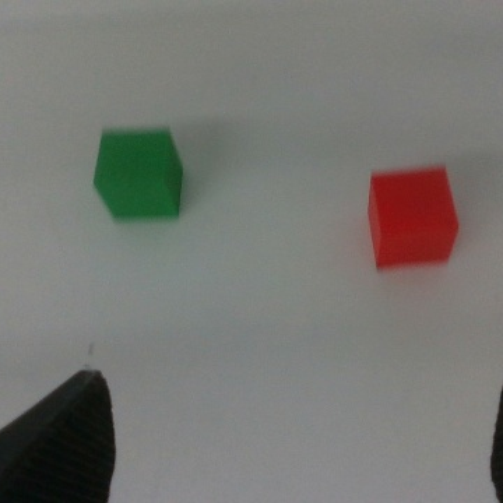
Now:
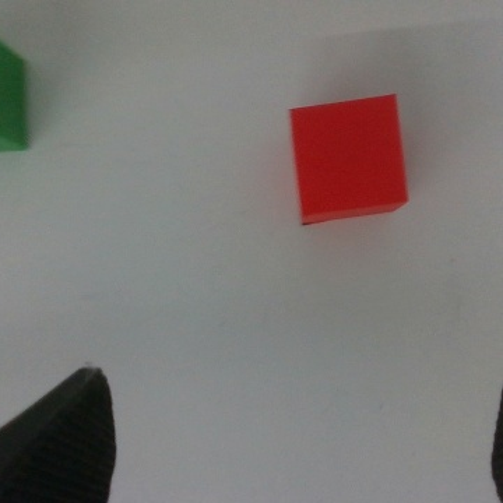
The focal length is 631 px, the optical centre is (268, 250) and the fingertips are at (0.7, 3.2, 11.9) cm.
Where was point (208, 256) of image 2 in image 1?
[302, 289]
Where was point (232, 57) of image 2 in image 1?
[328, 164]
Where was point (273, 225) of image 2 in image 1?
[353, 268]
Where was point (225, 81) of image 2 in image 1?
[323, 178]
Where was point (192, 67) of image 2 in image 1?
[299, 170]
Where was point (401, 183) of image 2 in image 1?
[452, 228]
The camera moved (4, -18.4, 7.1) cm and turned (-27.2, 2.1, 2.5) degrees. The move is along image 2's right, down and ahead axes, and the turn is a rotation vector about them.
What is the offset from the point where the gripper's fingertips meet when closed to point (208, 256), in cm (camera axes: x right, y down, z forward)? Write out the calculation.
In image 1: (302, 289)
Lens distortion: small
Corrected for the turn = (302, 289) rotated by (27.2, -2.1, -2.5) degrees = (275, -27)
Shift in y = -27 - 256 = -283 px
Pixels from centre = -27 - 250 = -277 px
Depth = (focal length * move down - pixels from centre * move ahead) / shift = (631 * (-18.4) - (-277) * 7.1) / (-283) = (-11610.4 - (-1966.7)) / (-283) = -9643.7 / (-283) = 34.1 cm
Right of the camera = (x - centre x) * depth / focal length = (208 - 268) * 34.1 / 631 = -3.2 cm
Down from the camera = (y - centre y) * depth / focal length = (256 - 250) * 34.1 / 631 = 0.3 cm
Offset = (right, down, depth) - fingertips = (-3.2, 0.3, 34.1) - (0.7, 3.2, 11.9) = (-3.9, -2.9, 22.2) cm
Between the fingers? no
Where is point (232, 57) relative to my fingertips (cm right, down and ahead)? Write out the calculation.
In image 1: (328, 164)
Lens distortion: small
Corrected for the turn = (328, 164) rotated by (27.2, -2.1, -2.5) degrees = (302, -193)
Shift in y = -193 - 57 = -250 px
Pixels from centre = -193 - 250 = -443 px
Depth = (focal length * move down - pixels from centre * move ahead) / shift = (631 * (-18.4) - (-443) * 7.1) / (-250) = (-11610.4 - (-3145.3)) / (-250) = -8465.1 / (-250) = 33.9 cm
Right of the camera = (x - centre x) * depth / focal length = (232 - 268) * 33.9 / 631 = -1.9 cm
Down from the camera = (y - centre y) * depth / focal length = (57 - 250) * 33.9 / 631 = -10.4 cm
Offset = (right, down, depth) - fingertips = (-1.9, -10.4, 33.9) - (0.7, 3.2, 11.9) = (-2.6, -13.6, 22.0) cm
Between the fingers? no
